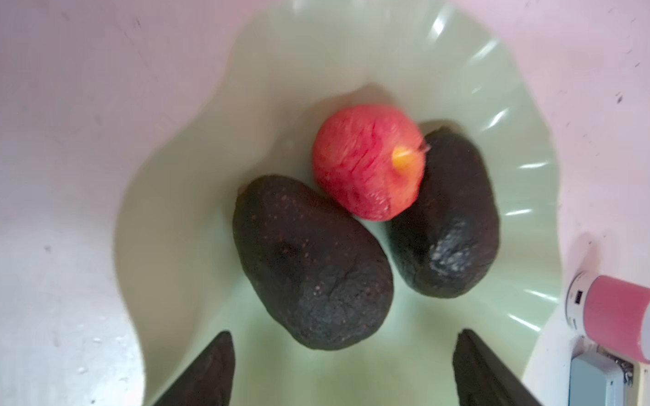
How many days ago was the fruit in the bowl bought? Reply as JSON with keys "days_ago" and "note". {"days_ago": null, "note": "can't tell from the photo"}
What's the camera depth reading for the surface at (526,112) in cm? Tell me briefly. Around 16.9 centimetres.
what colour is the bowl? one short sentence The bowl is pale green.
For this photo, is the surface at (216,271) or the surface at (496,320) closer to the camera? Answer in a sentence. The surface at (216,271) is in front.
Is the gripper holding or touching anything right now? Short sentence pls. The gripper doesn't appear to be holding anything; its fingers are open.
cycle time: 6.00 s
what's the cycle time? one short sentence The cycle time is 6.00 s.
